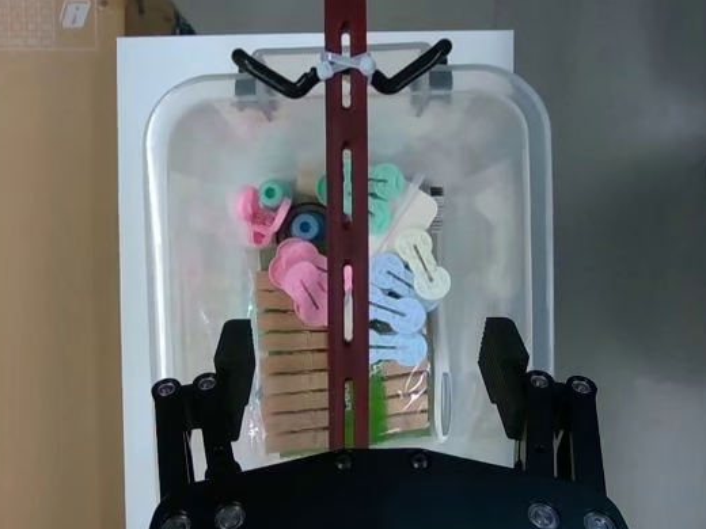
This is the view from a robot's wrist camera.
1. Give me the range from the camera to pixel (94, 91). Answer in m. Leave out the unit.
0.437
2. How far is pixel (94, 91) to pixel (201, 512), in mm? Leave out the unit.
425
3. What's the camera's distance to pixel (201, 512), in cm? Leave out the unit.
10.7
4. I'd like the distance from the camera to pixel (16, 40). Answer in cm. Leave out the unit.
43.5
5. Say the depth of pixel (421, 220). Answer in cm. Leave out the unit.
40.9
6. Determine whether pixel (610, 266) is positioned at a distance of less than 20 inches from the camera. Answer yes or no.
No
